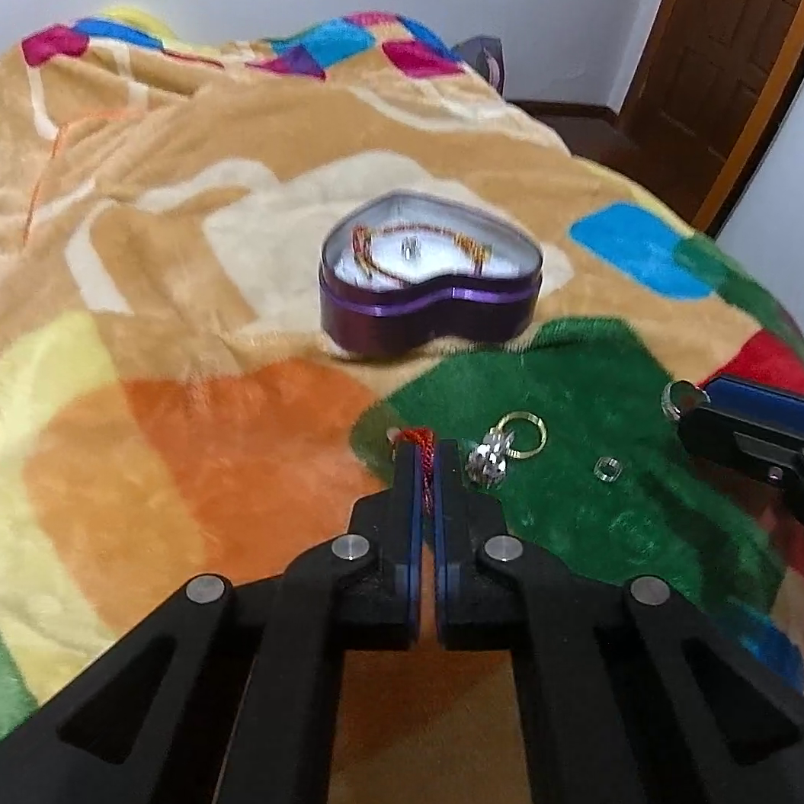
How wide is the purple heart-shaped box at x=375, y=315, so I know how far to open the claw?
A) 92mm
B) 45mm
-> A
In terms of depth, which comes first from the camera: the patchwork blanket at x=142, y=411 or the purple heart-shaped box at x=375, y=315?
A) the patchwork blanket
B) the purple heart-shaped box
-> A
